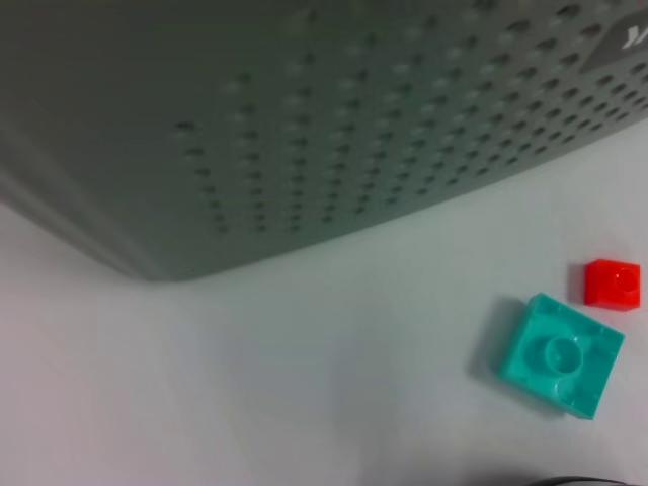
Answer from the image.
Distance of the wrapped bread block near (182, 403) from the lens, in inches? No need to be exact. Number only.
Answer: can't see any wrapped bread block
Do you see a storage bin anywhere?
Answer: yep
